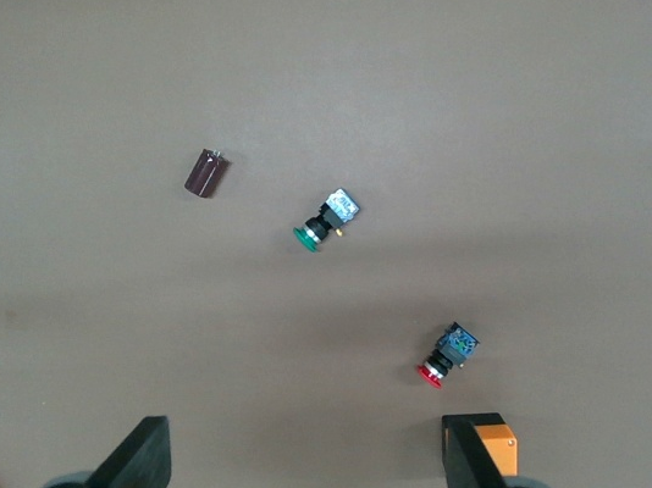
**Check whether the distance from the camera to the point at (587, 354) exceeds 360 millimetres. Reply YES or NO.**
YES

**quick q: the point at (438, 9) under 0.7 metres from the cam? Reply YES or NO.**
YES

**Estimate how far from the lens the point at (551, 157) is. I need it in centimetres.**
54.8 centimetres

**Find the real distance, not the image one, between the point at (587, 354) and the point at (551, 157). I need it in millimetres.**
250 millimetres

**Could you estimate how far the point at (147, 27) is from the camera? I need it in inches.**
22.0 inches

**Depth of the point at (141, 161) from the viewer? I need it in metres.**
0.580 metres

